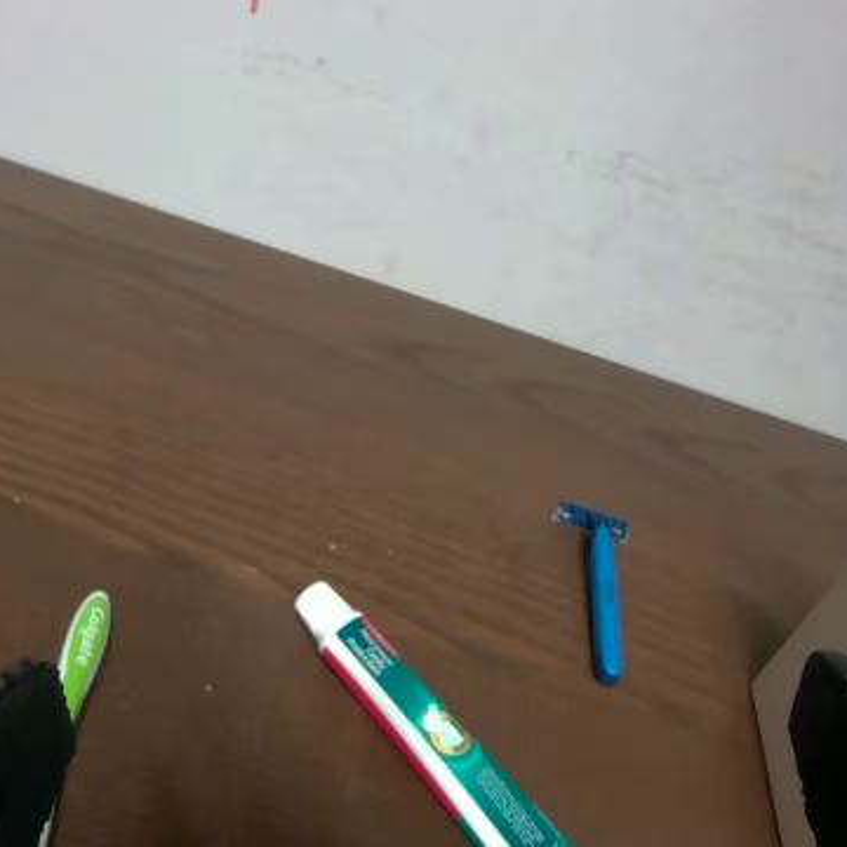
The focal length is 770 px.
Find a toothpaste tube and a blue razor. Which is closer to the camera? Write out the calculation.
Toothpaste tube: at (478, 791), depth ≈ 25.4 cm
Blue razor: at (608, 528), depth ≈ 40.3 cm
Compare the depths: 25.4 < 40.3
Closer to the camera: toothpaste tube
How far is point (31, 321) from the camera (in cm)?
42.9
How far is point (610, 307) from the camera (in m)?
0.599
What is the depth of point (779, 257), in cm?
56.1
